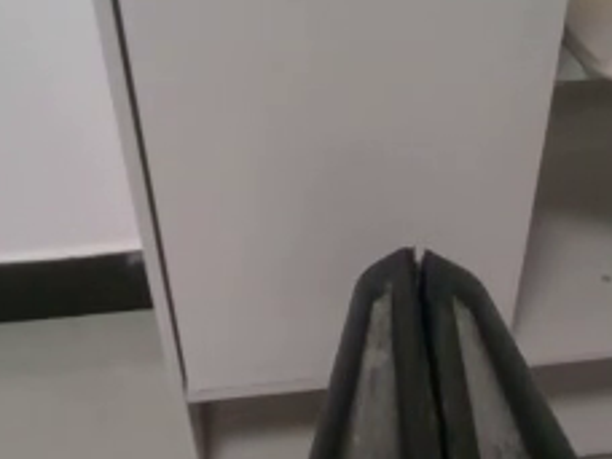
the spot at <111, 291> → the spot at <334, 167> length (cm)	48.6
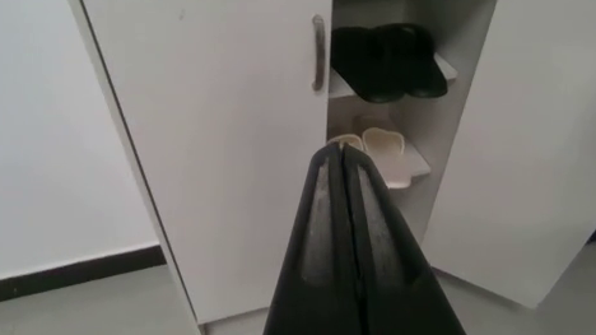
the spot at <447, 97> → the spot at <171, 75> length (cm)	49.6
